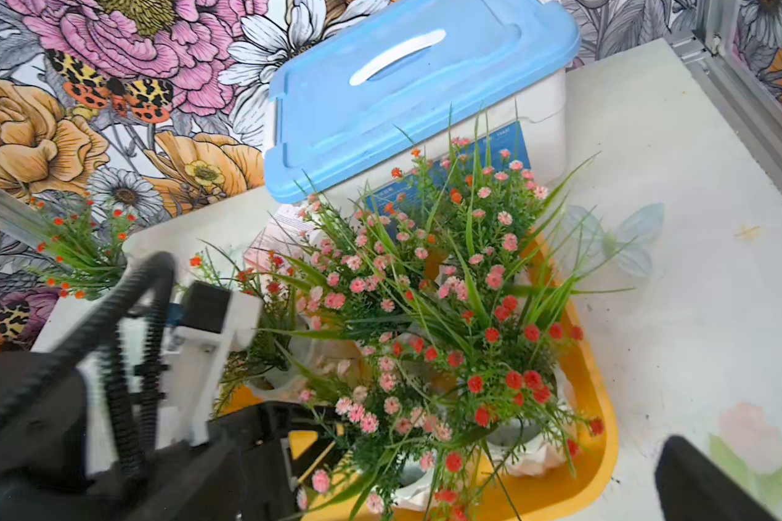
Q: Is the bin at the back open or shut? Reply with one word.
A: Shut
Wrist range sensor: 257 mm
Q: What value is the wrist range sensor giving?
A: The wrist range sensor reads 257 mm.
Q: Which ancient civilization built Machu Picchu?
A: Machu Picchu was built by the Inca civilization in the 15th century.
Q: How far are the pincers' tips from the yellow storage box at pixel (595, 470)?
A: 22 centimeters.
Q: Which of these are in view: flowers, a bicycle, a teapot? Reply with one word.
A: Flowers
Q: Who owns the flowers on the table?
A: I can't tell from the photo who owns the flowers.
